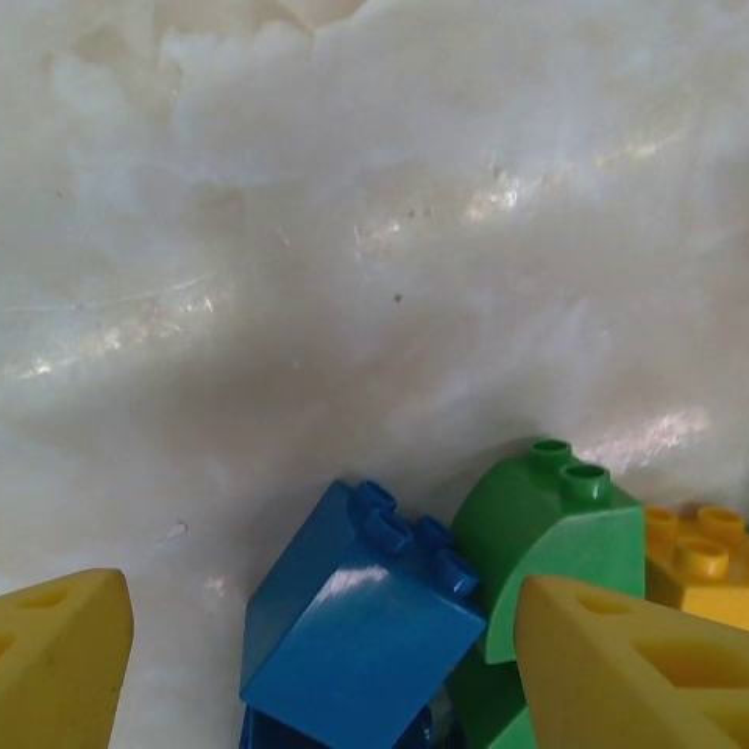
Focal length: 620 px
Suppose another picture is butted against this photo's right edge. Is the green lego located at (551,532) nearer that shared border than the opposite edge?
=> yes
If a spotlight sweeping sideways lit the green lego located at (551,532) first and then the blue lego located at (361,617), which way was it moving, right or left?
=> left
